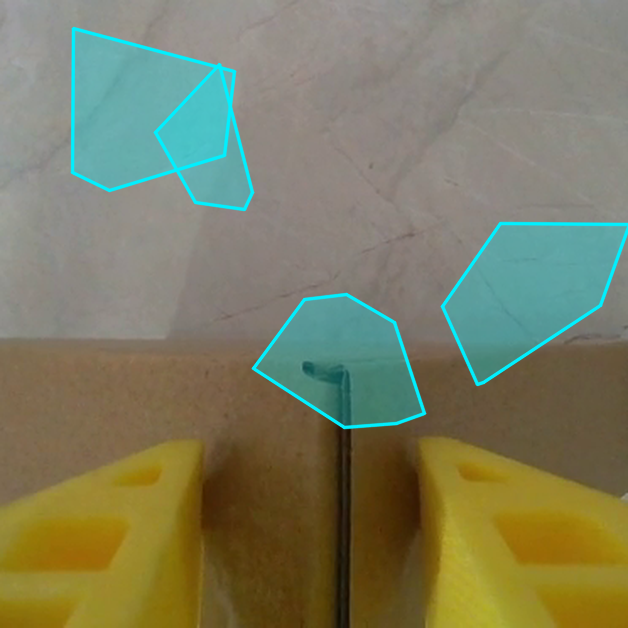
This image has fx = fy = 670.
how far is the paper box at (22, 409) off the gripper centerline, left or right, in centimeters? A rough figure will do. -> 6 to the left
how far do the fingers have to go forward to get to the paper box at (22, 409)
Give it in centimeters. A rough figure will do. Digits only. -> 3
